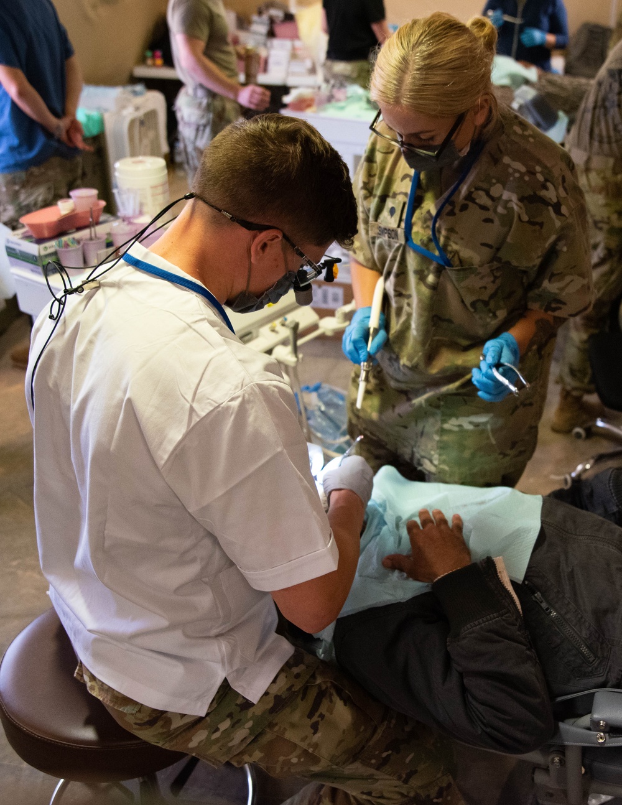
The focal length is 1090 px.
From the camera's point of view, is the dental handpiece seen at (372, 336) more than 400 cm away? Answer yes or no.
no
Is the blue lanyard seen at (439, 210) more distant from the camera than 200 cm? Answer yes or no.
no
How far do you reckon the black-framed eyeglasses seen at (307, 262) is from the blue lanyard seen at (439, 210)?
roughly 34 cm
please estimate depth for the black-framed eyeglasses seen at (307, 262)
roughly 137 cm
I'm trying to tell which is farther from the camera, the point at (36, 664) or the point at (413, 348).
the point at (413, 348)
